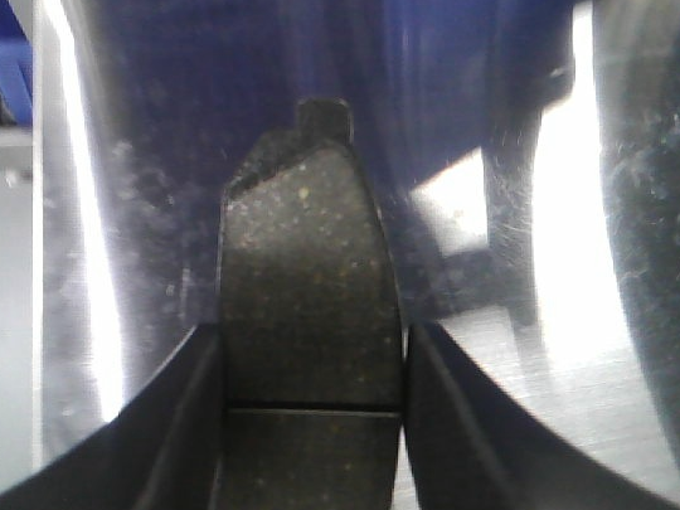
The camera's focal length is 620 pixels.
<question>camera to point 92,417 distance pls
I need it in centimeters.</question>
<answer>28.1 centimeters</answer>
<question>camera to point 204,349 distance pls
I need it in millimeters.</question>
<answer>103 millimeters</answer>
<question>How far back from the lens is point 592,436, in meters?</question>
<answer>0.296 meters</answer>
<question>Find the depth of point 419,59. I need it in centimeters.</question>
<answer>38.2 centimeters</answer>
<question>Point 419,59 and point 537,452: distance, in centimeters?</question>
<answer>33.8 centimeters</answer>
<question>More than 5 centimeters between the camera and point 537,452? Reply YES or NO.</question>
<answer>YES</answer>
